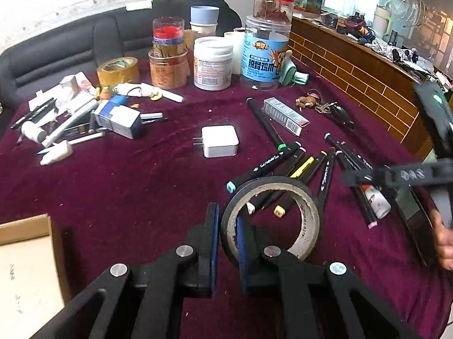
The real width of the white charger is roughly 51 millimeters.
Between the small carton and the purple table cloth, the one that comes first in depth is the purple table cloth.
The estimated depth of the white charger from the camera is 313 millimeters.
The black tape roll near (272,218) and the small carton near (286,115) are 194 millimeters apart.
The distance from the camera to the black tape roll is 255 millimeters.
